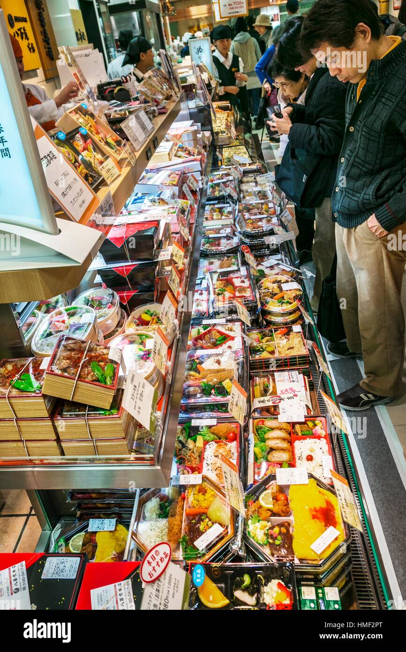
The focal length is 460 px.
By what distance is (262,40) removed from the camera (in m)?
10.8

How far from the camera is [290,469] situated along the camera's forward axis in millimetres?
1873

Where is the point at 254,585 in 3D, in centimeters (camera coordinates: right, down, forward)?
(16, 83, 148)

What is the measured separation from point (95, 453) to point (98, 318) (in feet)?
2.61

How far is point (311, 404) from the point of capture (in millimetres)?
2266

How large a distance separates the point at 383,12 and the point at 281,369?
12.9 metres

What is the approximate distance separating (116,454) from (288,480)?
0.81m

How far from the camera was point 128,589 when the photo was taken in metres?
1.36

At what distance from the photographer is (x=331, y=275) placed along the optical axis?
3.25 meters

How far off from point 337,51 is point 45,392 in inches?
81.0

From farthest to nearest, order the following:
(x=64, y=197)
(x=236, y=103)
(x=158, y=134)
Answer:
1. (x=236, y=103)
2. (x=158, y=134)
3. (x=64, y=197)

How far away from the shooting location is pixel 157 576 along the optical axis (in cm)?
139

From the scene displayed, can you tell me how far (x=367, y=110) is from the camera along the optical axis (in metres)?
2.31

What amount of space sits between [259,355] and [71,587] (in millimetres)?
1542

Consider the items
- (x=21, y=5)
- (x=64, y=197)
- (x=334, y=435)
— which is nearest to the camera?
(x=64, y=197)

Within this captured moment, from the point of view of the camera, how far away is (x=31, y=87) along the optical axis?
2.93 meters

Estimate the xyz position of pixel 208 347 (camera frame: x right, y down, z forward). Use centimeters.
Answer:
(3, 12, 263)

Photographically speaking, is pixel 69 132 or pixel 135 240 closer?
pixel 69 132

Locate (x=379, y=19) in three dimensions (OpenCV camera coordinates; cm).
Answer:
(82, -143, 217)

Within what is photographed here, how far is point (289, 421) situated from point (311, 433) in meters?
0.11

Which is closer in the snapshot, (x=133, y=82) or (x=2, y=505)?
(x=2, y=505)

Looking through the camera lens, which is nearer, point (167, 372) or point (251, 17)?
point (167, 372)

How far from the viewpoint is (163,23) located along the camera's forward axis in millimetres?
13141
